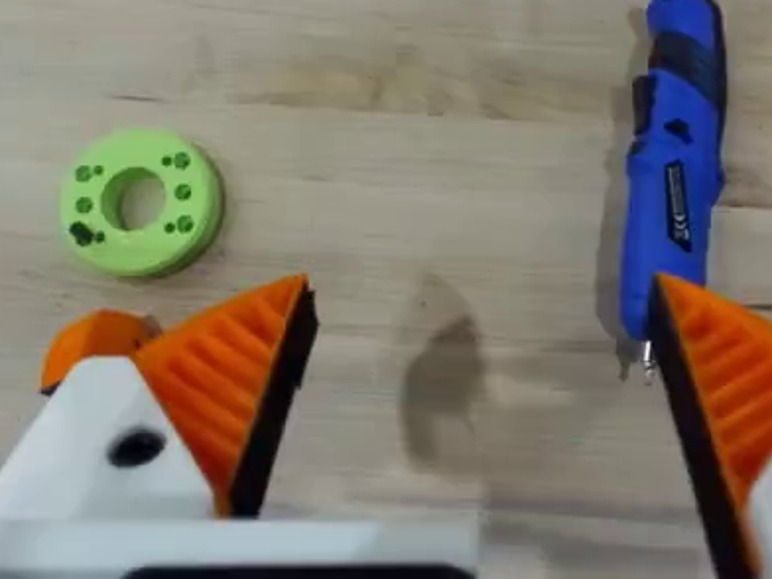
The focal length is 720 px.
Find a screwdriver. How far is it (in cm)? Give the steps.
Location: (672, 146)
Opposite edges: (626, 178), (722, 185)
Size in the image = √((722 - 626)² + (185 - 178)²) = 96 px
Actual size ≈ 5.4 cm
Depth = focal length × actual size / size in the image = 720 × 5.4 / 96 = 40.5 cm
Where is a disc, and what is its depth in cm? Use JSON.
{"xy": [140, 203], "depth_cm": 43.3}
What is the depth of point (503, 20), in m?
0.453
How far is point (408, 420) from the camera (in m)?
0.409
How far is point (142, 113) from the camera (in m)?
0.446
